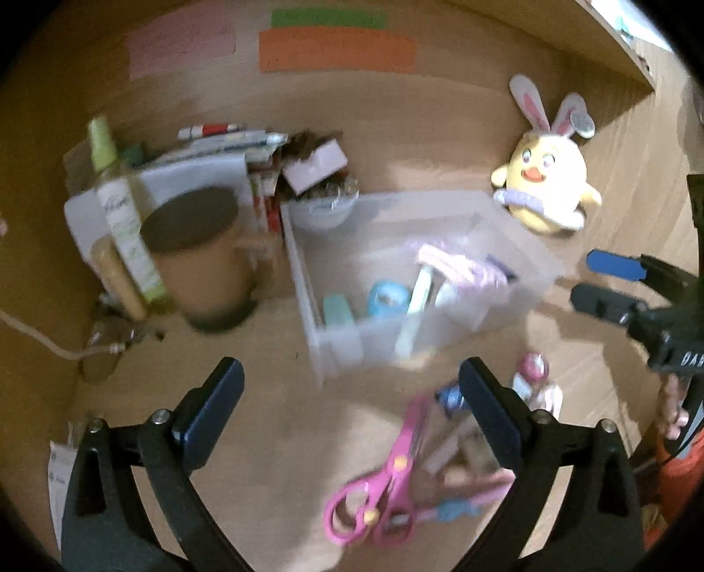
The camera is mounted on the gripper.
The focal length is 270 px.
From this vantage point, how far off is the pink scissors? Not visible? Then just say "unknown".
143 mm

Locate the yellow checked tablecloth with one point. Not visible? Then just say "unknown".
unknown

